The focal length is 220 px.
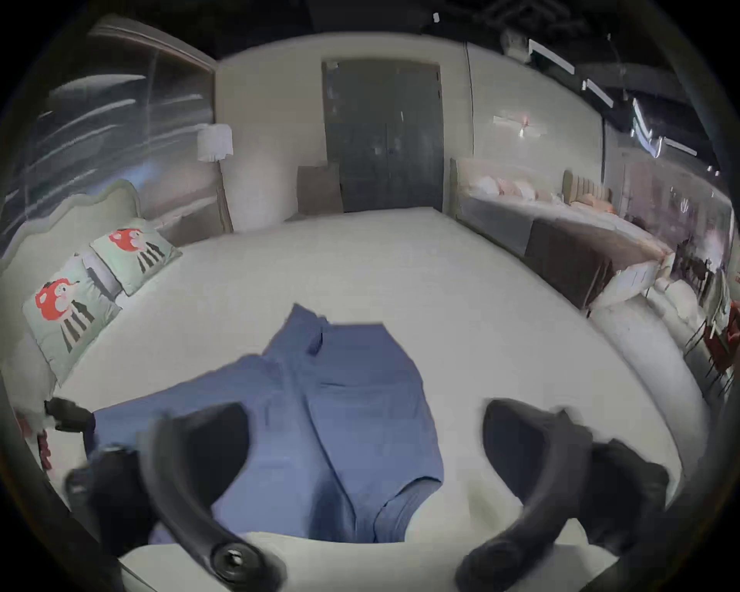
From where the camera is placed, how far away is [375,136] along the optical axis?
2.154 m

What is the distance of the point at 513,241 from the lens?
1.578 metres

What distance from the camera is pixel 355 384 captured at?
25.6cm

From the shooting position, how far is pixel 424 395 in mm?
248

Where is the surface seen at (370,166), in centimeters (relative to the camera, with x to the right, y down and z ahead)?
(0.7, -158.6, 236.1)

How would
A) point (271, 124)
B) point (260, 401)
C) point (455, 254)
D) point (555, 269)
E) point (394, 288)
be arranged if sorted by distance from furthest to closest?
point (271, 124), point (555, 269), point (455, 254), point (394, 288), point (260, 401)

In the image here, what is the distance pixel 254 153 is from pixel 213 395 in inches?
111.48

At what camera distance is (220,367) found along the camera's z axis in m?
0.296

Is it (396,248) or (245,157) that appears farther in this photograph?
(245,157)

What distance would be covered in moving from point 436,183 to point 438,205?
30.5 cm

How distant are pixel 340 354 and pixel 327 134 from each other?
106.51 inches

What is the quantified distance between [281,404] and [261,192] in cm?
276.8

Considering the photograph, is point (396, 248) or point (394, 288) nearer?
point (394, 288)

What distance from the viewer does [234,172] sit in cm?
207.7

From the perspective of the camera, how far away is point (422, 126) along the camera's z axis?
211.4 centimetres

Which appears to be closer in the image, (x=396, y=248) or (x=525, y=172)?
(x=396, y=248)

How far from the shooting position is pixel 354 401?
0.775 feet

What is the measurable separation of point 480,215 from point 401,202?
1044 millimetres

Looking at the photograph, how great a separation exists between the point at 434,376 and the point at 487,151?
3263 millimetres

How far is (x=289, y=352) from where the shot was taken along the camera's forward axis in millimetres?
301

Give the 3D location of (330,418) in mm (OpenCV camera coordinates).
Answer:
(-44, 135, 219)

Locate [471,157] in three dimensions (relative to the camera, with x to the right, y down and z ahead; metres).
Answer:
(1.334, -1.826, 2.292)

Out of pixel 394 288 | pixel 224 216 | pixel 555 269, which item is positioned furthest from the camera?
pixel 224 216
